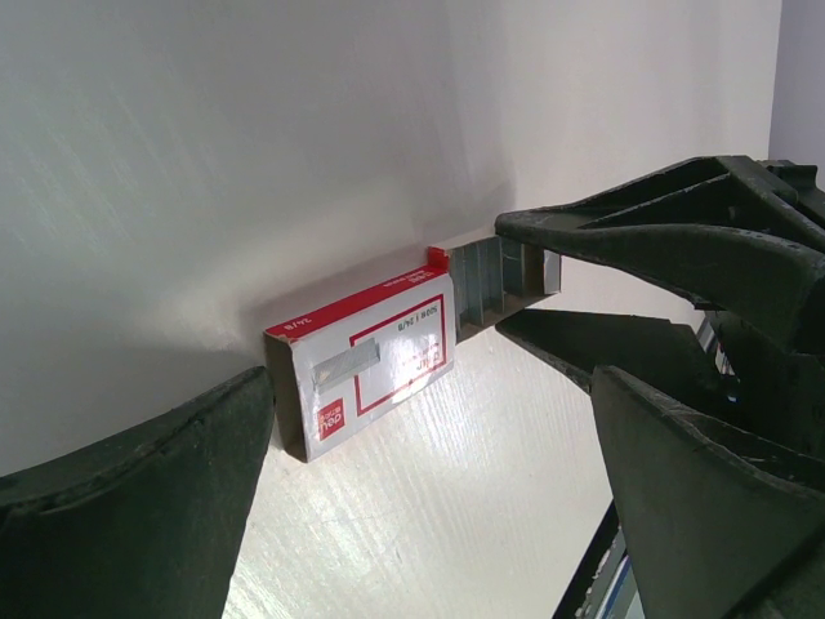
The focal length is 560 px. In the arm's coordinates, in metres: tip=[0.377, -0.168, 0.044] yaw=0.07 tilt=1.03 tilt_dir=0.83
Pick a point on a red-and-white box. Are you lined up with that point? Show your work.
Red-and-white box: pixel (361, 351)
Where the gripper would land if lowered vertically: (364, 359)
Error right in the picture ≈ -0.001 m
Error up in the picture ≈ 0.003 m
Picture right, in the arm's axes = (cos(yaw), sin(yaw)) = (cos(0.07), sin(0.07)) = (0.998, 0.070)
Picture up, in the arm's axes = (-sin(yaw), cos(yaw)) = (-0.070, 0.998)
Move = error right × picture right + error up × picture up = -0.001 × (0.998, 0.070) + 0.003 × (-0.070, 0.998) = (-0.001, 0.003) m
Goal = tip + move = (0.377, -0.168) + (-0.001, 0.003) = (0.376, -0.165) m
Distance to move = √((-0.001)² + 0.003²) = 0.003 m
Lined up (within 0.02 m)? 0.003 < 0.02, so yes
